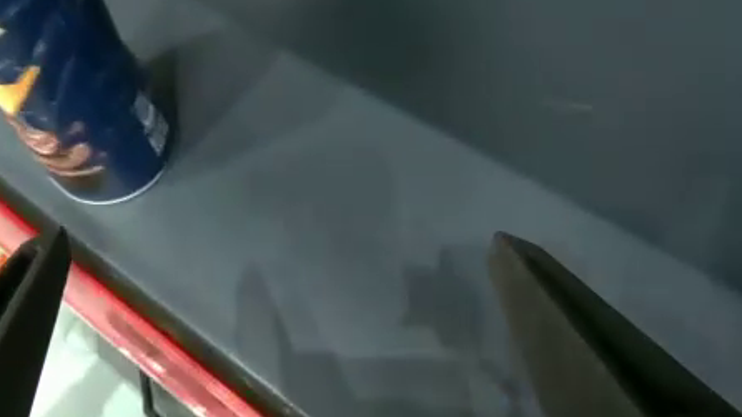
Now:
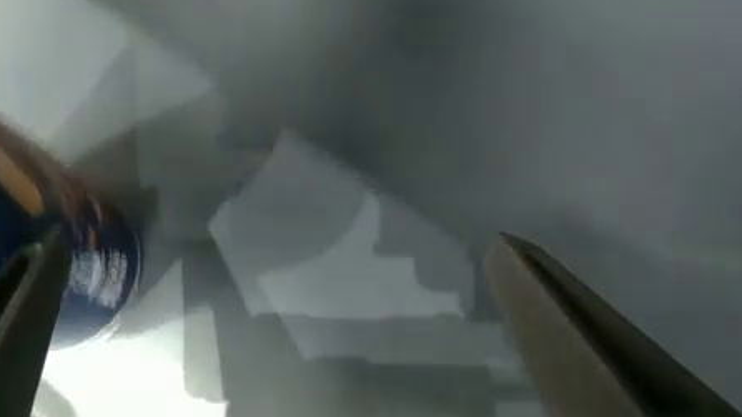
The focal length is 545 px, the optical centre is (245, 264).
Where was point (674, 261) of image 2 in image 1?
[546, 117]
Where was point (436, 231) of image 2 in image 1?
[371, 107]
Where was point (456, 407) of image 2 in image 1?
[386, 224]
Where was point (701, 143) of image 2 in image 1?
[564, 37]
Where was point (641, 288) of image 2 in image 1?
[522, 137]
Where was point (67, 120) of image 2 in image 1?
hidden
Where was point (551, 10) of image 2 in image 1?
out of view
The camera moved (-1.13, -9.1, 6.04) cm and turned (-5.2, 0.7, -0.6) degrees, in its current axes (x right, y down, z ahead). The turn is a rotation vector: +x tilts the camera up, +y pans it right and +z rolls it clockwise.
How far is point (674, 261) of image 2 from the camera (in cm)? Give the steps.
Match in image 1: (546, 117)
Lens distortion: small
Corrected for the turn = (546, 117) rotated by (5.2, -0.7, 0.6) degrees = (548, 67)
Shift in y = 67 - 261 = -194 px
Pixels from centre = 67 - 264 = -197 px
Depth = (focal length * move down - pixels from centre * move ahead) / shift = (545 * (-9.1) - (-197) * 6.04) / (-194) = (-4959.5 - (-1189.88)) / (-194) = -3769.62 / (-194) = 19.4 cm
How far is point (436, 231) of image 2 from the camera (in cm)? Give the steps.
Match in image 1: (371, 107)
Lens distortion: small
Corrected for the turn = (371, 107) rotated by (5.2, -0.7, 0.6) degrees = (370, 54)
Shift in y = 54 - 231 = -177 px
Pixels from centre = 54 - 264 = -210 px
Depth = (focal length * move down - pixels from centre * move ahead) / shift = (545 * (-9.1) - (-210) * 6.04) / (-177) = (-4959.5 - (-1268.4)) / (-177) = -3691.1 / (-177) = 20.9 cm
